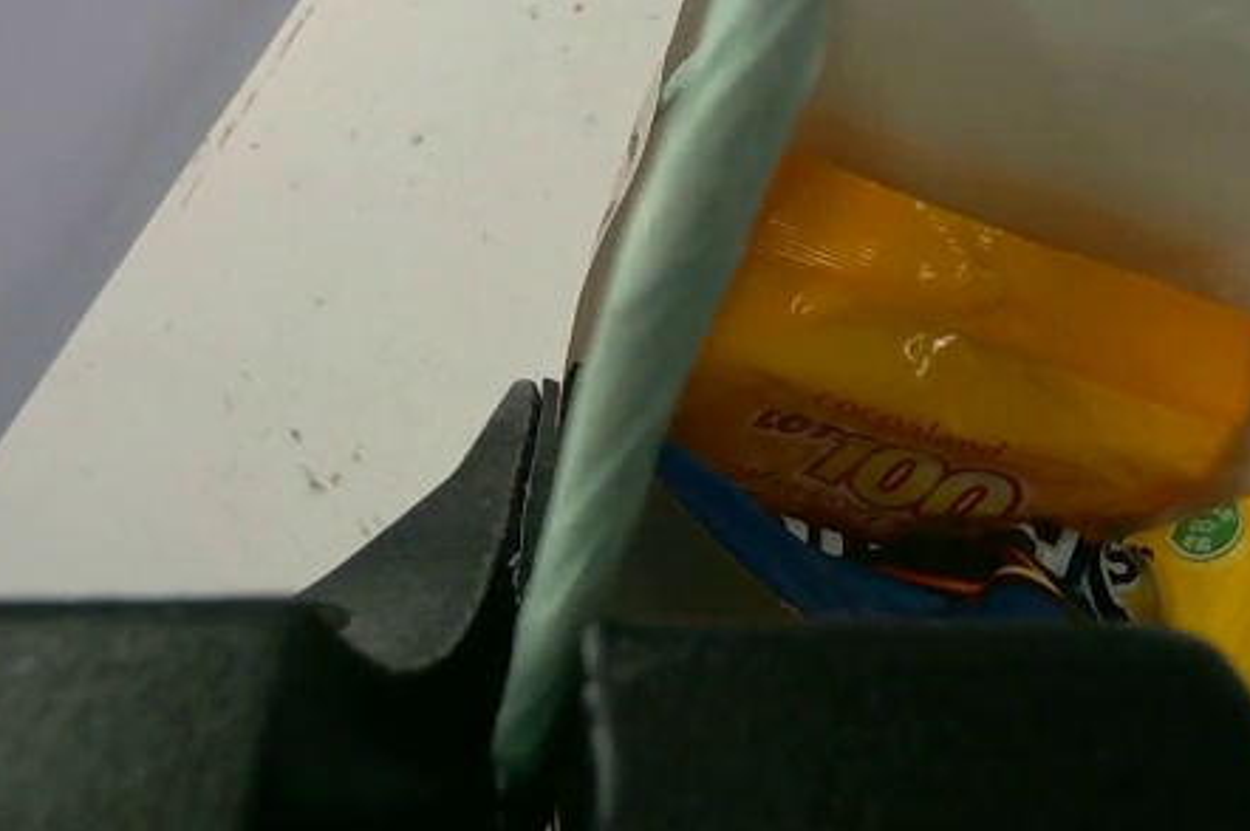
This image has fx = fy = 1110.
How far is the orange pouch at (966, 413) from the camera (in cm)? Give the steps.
Actual span: about 7.1 cm
Opposite edges: (925, 526), (1030, 242)
Apparent span = sqrt((1030 - 925)^2 + (526 - 242)^2) = 303 px
Distance from the camera = focal length * actual span / apparent span = 1110 * 7.1 / 303 = 26.0 cm
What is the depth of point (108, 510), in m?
0.581
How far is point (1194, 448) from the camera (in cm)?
23.7
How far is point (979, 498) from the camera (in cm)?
25.1
